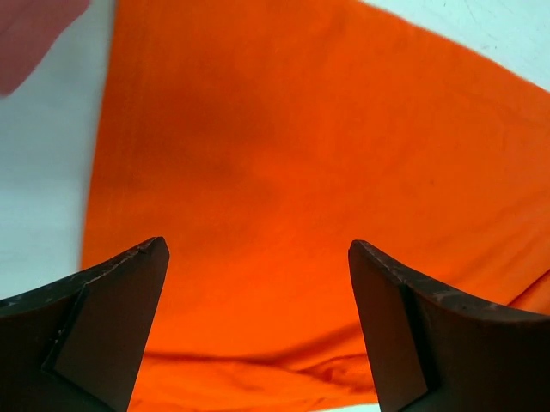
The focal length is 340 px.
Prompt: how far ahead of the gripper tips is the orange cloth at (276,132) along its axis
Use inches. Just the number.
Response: 3.0

